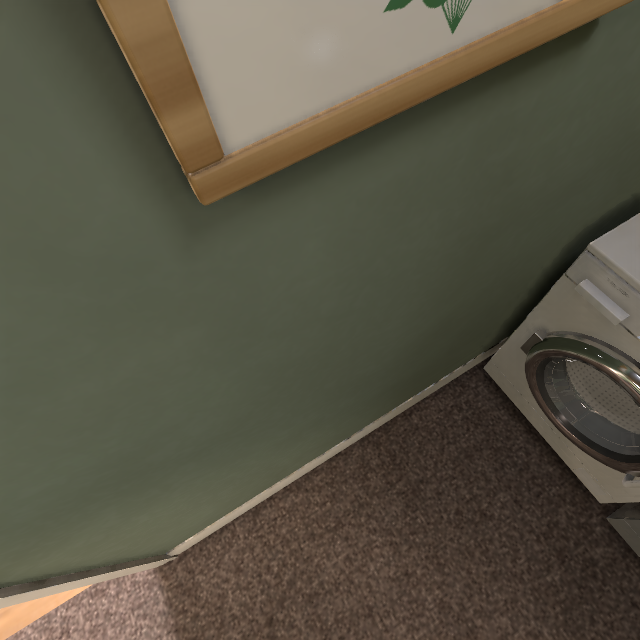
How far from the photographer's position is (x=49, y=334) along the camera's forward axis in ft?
1.005

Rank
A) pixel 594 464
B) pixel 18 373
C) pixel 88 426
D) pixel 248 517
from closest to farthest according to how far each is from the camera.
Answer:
pixel 18 373, pixel 88 426, pixel 594 464, pixel 248 517

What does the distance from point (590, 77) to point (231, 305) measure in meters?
0.476

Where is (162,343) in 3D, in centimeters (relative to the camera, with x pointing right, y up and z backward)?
(-16.4, -2.4, -39.3)

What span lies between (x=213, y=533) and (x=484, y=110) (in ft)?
5.101

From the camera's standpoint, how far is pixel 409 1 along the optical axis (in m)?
0.231

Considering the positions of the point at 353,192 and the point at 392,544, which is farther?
the point at 392,544

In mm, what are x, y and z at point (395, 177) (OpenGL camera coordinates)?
(76, 144, -382)

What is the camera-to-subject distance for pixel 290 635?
1.256 metres

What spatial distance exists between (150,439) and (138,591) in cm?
119.8

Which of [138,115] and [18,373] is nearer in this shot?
[138,115]

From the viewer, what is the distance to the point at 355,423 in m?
1.288

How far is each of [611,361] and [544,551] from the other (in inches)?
31.07

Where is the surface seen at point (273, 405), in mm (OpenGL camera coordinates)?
(-88, -163, -717)

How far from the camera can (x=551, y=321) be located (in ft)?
3.579

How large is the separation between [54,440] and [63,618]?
1.428 m

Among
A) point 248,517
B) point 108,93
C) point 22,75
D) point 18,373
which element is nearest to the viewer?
point 22,75

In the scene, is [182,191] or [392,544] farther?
[392,544]

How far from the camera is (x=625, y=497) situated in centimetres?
119.1

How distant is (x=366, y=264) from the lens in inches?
19.18

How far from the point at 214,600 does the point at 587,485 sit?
4.527 ft

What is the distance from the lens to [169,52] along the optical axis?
0.183m

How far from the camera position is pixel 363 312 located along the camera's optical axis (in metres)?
0.600
